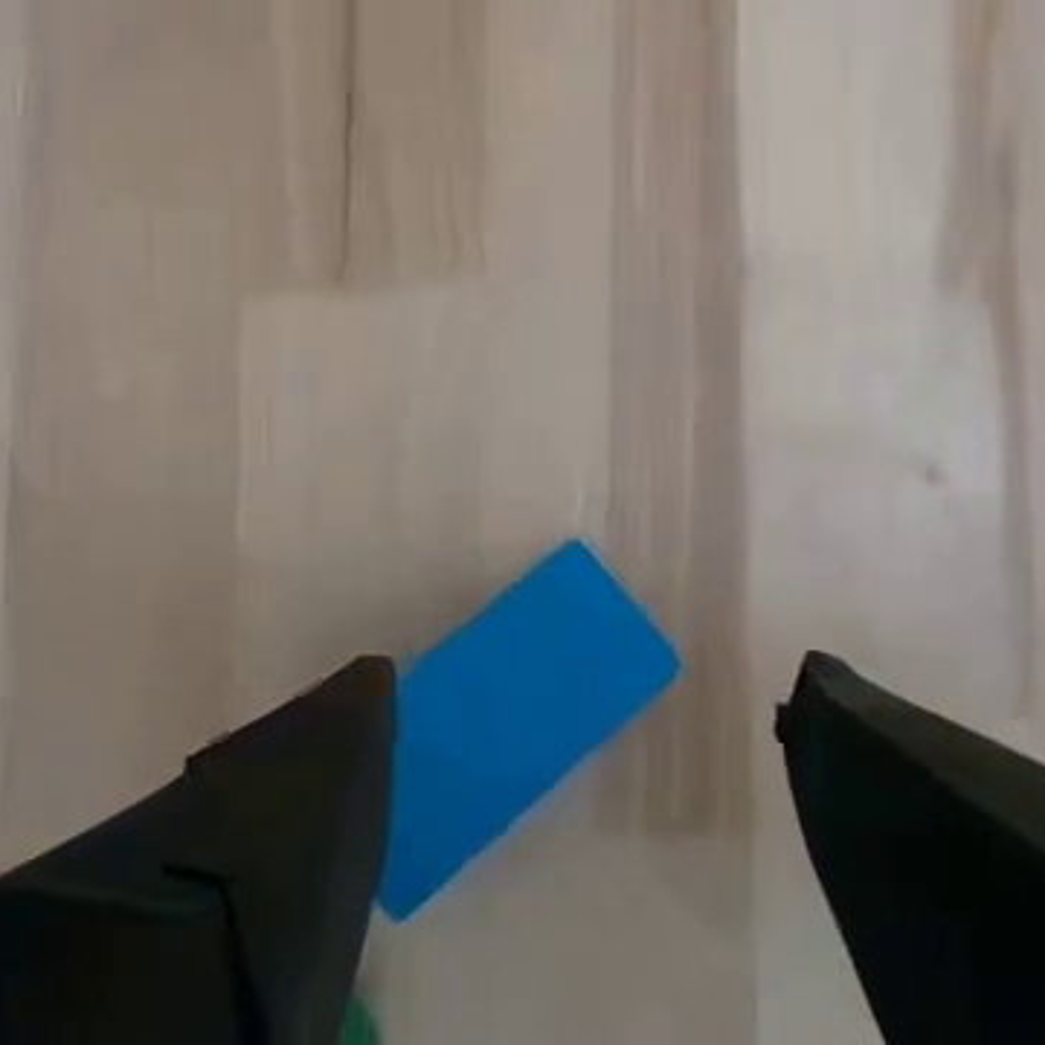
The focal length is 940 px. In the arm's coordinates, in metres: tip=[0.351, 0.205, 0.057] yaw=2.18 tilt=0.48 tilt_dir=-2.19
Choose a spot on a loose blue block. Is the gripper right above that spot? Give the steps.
Loose blue block: pixel (509, 721)
Where the gripper would land: (628, 664)
Gap right in the image ≈ -0.019 m
Gap up in the image ≈ -0.010 m
Image right, in the arm's axes = (cos(yaw), sin(yaw)) = (cos(2.18), sin(2.18)) = (-0.572, 0.820)
Image up, in the arm's axes = (-sin(yaw), cos(yaw)) = (-0.820, -0.572)
Move = gap right * image right + gap up * image up = -0.019 * (-0.572, 0.820) + (-0.010) * (-0.820, -0.572) = (0.019, -0.010) m
New position = tip + move = (0.351, 0.205) + (0.019, -0.010) = (0.370, 0.195) m
Length of the move = sqrt(0.019^2 + (-0.010)^2) = 0.021 m
Lined up (within 0.02 m)? 0.021 >= 0.02, so no
